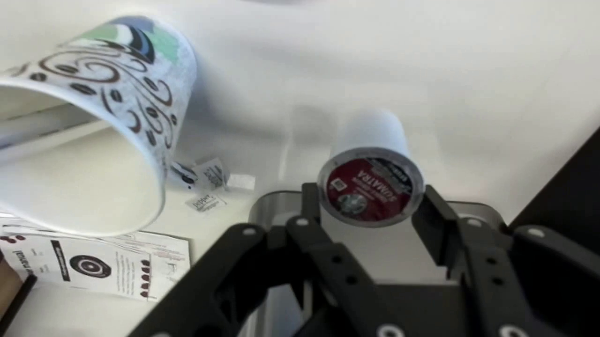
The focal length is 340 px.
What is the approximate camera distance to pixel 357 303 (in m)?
0.077

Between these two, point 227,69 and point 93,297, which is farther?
point 93,297

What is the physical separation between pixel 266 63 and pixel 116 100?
113 millimetres

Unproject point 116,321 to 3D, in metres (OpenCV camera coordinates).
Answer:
(-0.233, 0.191, 0.432)

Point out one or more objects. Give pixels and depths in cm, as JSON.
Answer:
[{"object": "small cup", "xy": [370, 173], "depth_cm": 15.0}]

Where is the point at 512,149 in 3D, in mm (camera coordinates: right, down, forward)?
(168, -17, 276)

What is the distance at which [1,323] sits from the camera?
1.187 ft

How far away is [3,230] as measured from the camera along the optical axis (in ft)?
1.124

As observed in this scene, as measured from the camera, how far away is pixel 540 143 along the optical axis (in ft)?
0.890

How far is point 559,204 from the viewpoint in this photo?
11.23 inches

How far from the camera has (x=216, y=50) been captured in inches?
8.85

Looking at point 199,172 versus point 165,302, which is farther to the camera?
point 199,172

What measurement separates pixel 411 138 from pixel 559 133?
112 millimetres

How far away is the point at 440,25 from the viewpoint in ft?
0.693

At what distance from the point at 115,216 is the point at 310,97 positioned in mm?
146

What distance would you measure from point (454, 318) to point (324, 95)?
7.35 inches

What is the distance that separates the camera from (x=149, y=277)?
0.404 metres

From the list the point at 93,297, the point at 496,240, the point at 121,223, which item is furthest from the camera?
the point at 93,297
